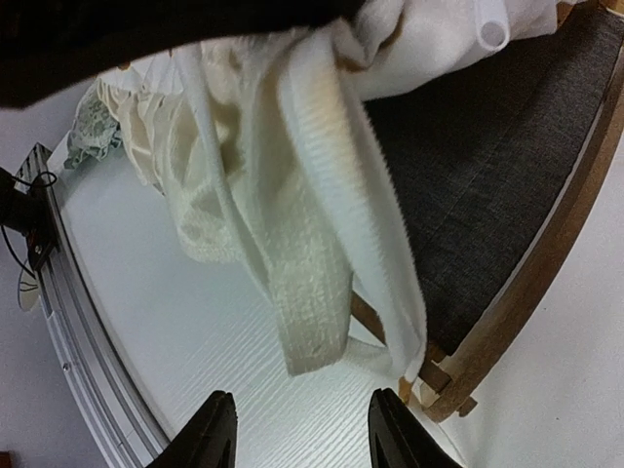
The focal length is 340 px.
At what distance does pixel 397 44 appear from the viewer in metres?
0.064

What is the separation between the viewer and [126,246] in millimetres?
359

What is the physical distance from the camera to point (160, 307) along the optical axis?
313 millimetres

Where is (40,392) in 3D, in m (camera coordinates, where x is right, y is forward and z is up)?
(-0.364, 0.324, -0.217)

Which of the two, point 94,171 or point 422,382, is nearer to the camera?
point 422,382

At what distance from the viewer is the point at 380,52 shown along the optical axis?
6.7 centimetres

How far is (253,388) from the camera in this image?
25.6 centimetres

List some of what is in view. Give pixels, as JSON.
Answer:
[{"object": "hanging tie strap", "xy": [312, 292]}]

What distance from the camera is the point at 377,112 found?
22.7 centimetres

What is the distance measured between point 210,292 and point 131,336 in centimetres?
11.5

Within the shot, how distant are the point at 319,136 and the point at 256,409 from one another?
0.256 meters

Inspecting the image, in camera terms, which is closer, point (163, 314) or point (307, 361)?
point (307, 361)

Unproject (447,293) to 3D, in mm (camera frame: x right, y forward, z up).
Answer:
(72, 160, -30)

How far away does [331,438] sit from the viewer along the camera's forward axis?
22.3cm

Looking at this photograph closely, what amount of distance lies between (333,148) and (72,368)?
1.396 feet

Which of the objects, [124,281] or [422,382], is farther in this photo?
[124,281]

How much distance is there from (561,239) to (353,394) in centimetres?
17.9

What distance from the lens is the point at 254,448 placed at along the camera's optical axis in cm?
23.8
